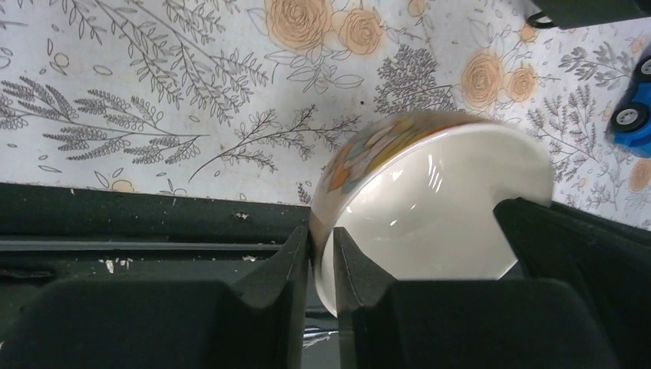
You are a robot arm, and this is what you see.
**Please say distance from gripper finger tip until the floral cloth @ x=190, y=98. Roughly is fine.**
It's 104 millimetres.

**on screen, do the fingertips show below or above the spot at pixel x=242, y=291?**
In the photo, the fingertips are above the spot at pixel x=242, y=291.

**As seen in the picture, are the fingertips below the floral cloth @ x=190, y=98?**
Yes.

